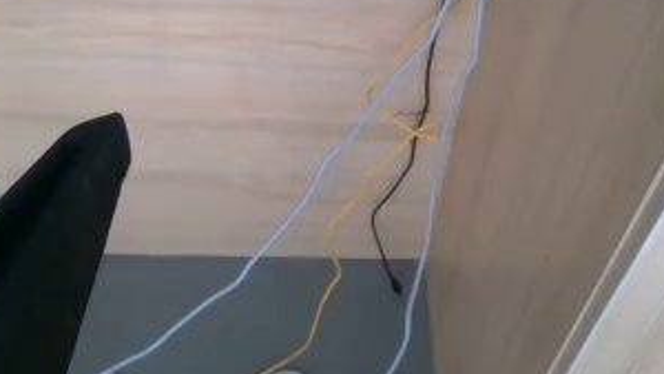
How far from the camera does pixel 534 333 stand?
670mm

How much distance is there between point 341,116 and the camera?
1.02 m

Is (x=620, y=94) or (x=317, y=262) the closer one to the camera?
(x=620, y=94)

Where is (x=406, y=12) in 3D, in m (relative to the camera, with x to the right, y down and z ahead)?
(0.093, -0.211, 0.896)

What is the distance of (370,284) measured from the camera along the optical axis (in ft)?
3.97

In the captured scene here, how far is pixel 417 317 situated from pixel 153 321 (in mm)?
412

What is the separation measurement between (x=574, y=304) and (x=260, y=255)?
73.6 centimetres

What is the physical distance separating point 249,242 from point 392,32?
470 millimetres

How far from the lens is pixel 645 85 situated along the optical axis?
1.530ft

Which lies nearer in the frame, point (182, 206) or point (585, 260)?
point (585, 260)

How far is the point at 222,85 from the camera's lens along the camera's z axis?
98.9 centimetres

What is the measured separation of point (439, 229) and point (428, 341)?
0.618 ft

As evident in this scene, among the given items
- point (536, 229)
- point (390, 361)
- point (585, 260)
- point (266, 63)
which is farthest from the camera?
point (390, 361)

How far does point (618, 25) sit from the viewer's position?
0.51 meters

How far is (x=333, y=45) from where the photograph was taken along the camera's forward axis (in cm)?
93.4

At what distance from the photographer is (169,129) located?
1.05 meters

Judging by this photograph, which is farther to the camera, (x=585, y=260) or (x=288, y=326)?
(x=288, y=326)

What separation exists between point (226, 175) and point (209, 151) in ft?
0.18

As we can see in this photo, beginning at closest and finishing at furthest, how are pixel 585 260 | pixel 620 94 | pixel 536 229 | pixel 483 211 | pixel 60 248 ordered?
pixel 60 248 < pixel 620 94 < pixel 585 260 < pixel 536 229 < pixel 483 211

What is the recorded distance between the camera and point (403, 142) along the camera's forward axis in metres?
1.05

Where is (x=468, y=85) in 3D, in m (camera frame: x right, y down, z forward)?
(0.173, -0.126, 0.924)

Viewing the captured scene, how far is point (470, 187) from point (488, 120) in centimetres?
11.2

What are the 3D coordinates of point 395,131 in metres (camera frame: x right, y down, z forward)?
(0.091, -0.075, 1.029)
